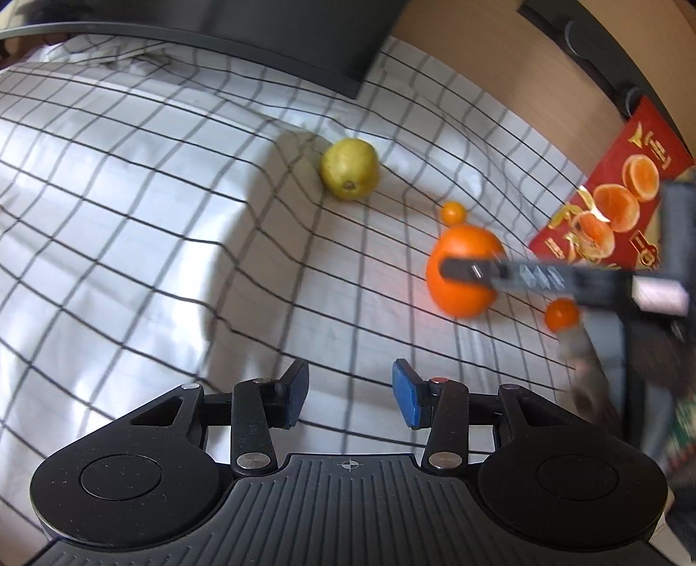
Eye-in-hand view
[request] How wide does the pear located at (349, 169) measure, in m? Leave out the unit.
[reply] 0.058
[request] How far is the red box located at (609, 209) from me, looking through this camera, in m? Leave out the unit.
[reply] 0.379
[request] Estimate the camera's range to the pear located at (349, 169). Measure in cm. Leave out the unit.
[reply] 28.6
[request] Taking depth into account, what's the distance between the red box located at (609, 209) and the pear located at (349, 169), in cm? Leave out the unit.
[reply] 41.9
